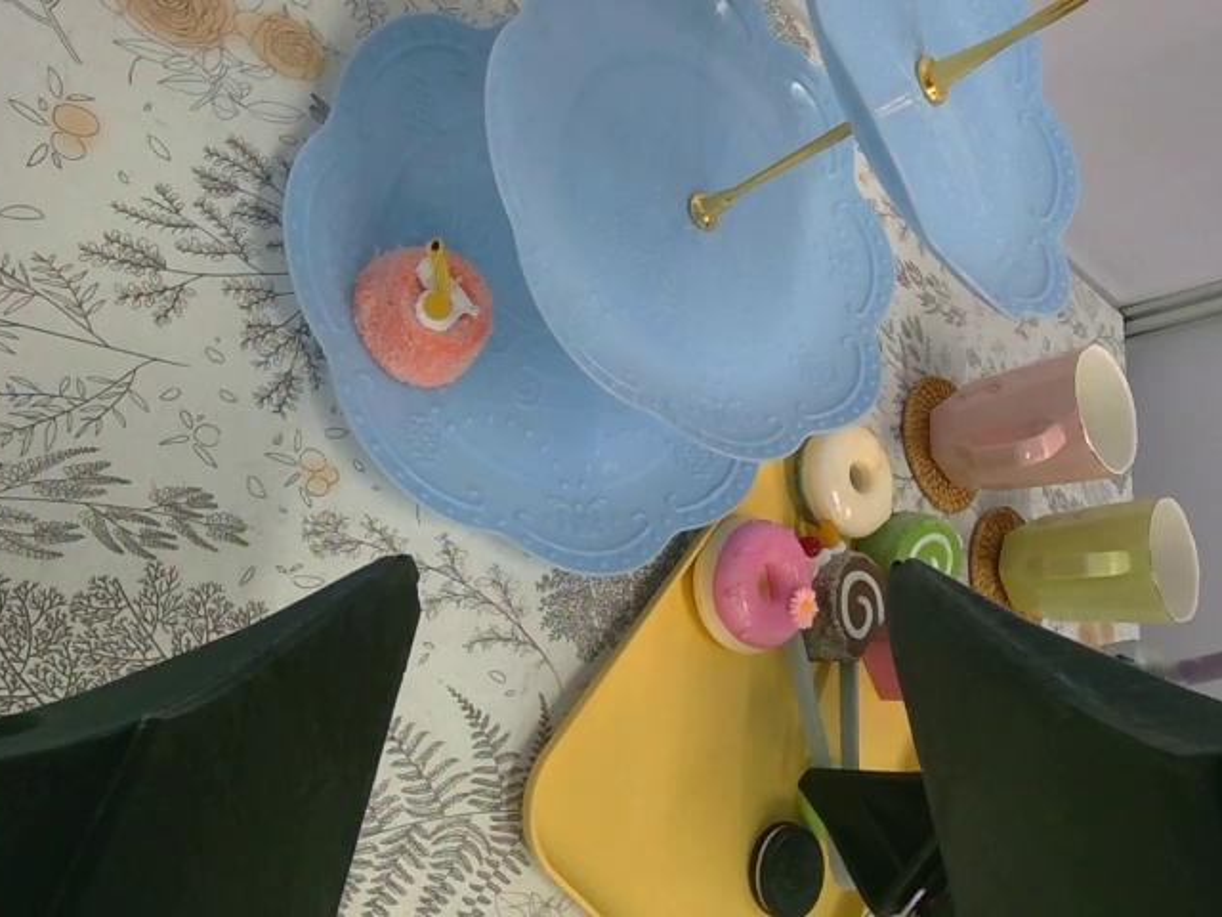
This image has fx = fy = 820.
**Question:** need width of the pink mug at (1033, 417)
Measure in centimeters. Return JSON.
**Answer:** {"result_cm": 7.5}

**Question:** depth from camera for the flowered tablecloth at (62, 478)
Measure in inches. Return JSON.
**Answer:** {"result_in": 10.2}

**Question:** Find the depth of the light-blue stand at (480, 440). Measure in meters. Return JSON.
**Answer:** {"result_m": 0.350}

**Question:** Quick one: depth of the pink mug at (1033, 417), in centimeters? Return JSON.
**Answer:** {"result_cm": 49.5}

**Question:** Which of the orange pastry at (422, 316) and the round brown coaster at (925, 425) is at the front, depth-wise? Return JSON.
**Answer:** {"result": "orange pastry"}

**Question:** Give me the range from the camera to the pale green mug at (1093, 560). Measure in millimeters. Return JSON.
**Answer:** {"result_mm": 534}

